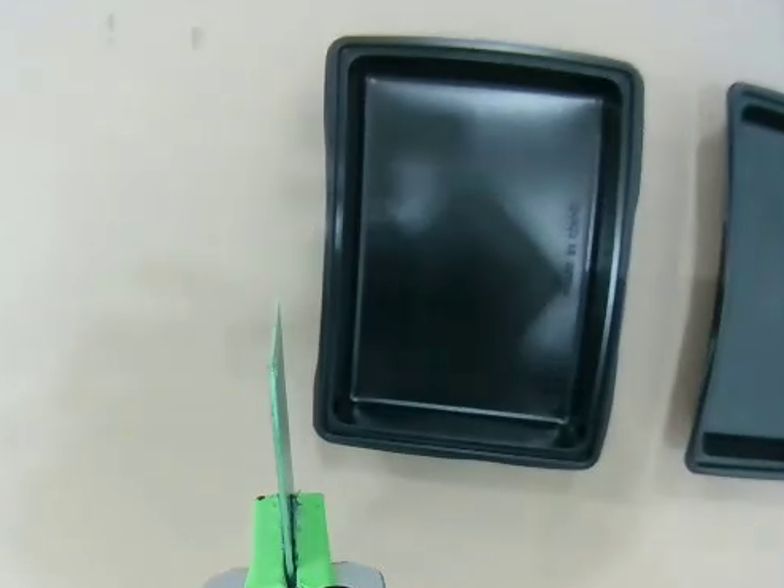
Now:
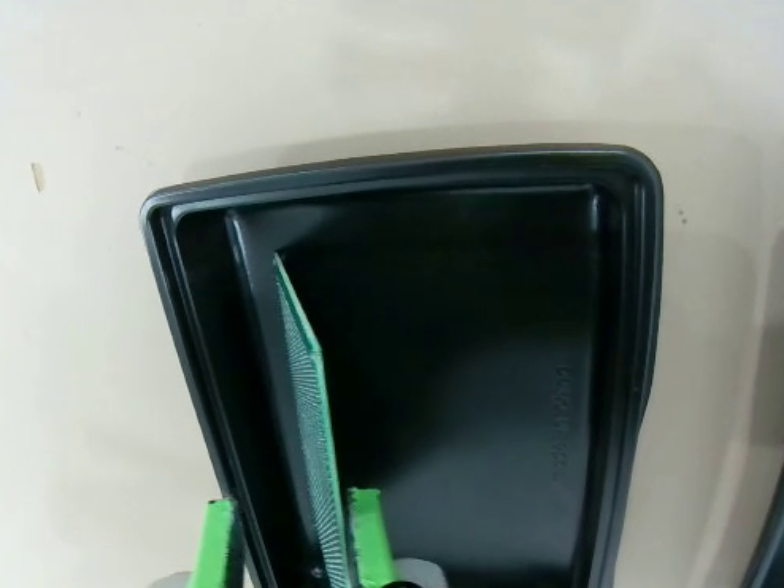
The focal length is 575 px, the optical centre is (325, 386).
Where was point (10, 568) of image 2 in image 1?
out of view
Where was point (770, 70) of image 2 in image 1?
[694, 55]
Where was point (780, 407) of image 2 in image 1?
[707, 253]
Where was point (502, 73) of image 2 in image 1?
[552, 33]
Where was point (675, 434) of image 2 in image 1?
[642, 265]
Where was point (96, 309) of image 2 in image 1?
[216, 145]
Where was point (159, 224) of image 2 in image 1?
[340, 59]
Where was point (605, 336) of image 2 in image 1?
[601, 183]
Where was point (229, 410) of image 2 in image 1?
[347, 202]
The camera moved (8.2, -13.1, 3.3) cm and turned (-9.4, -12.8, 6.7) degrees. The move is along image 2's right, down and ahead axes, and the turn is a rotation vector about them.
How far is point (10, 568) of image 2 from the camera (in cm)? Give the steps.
Same point in image 1: out of view, so can't triangulate
Depth by eye ≈ 40.4 cm
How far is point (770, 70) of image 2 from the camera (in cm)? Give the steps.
Same point in image 1: (694, 55)
Lens distortion: too large to triangulate
Depth by eye ≈ 10.0 cm
